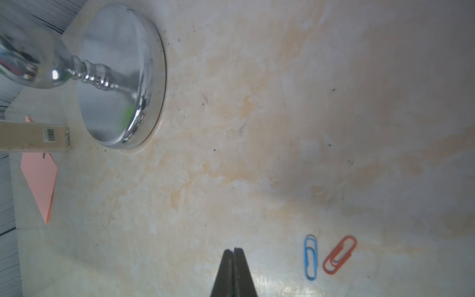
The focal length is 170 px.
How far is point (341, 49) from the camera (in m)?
0.10
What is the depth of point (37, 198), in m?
0.40
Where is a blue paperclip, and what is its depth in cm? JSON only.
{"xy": [309, 238], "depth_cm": 11.2}
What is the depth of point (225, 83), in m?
0.14
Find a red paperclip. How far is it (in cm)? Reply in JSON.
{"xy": [337, 263], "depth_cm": 10.4}
